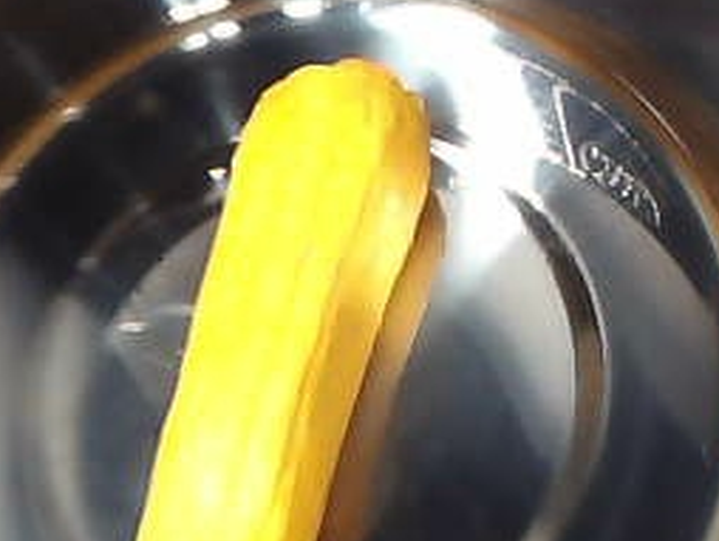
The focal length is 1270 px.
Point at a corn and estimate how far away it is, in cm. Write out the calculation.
Position in the image: (332, 157)
Edges: (187, 349), (354, 401)
Span in pixels = sqrt((354 - 187)^2 + (401 - 349)^2) = 175 px
Physical span: about 3.5 cm
Distance = focal length * physical span / span in pixels = 1270 * 3.5 / 175 = 25.4 cm
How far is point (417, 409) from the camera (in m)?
0.313
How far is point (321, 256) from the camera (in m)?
0.252
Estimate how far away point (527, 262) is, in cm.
31.4
